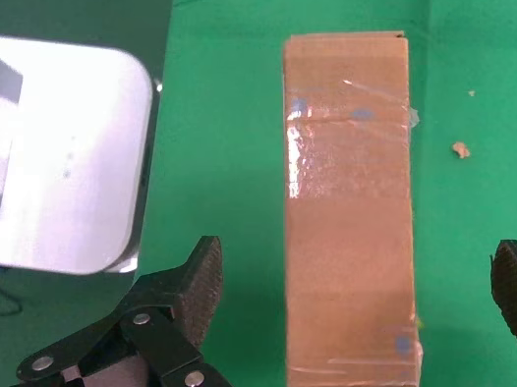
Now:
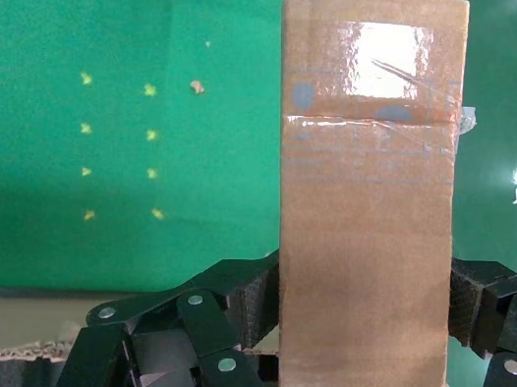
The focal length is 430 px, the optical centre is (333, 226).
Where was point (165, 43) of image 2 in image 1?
[421, 100]
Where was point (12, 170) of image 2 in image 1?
[254, 269]
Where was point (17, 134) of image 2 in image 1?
[259, 226]
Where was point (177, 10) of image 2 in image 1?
[433, 57]
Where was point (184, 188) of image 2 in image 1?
[448, 284]
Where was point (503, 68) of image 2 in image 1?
out of view
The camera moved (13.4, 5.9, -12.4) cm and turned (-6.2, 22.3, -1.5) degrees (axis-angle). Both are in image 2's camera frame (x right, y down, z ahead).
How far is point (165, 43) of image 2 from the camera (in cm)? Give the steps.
Match in image 1: (421, 100)
Lens distortion: small
Corrected for the turn = (421, 100) rotated by (6.2, -22.3, 1.5) degrees = (256, 48)
Parallax in x = 256 - 165 = 91 px
Pixels from centre = 256 - 333 = -77 px
Depth = (focal length · move right - pixels from centre · move ahead) / parallax = (430 · 13.4 - (-77) · (-12.4)) / 91 = (5762 - 954.8) / 91 = 4807.2 / 91 = 52.8 cm
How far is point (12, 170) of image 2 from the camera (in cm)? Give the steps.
Match in image 1: (254, 269)
Lens distortion: small
Corrected for the turn = (254, 269) rotated by (6.2, -22.3, 1.5) degrees = (57, 220)
Parallax in y = 220 - 170 = 50 px
Pixels from centre = 220 - 226 = -6 px
Depth = (focal length · move down - pixels from centre · move ahead) / parallax = (430 · 5.9 - (-6) · (-12.4)) / 50 = (2537 - 74.4) / 50 = 2462.6 / 50 = 49.3 cm
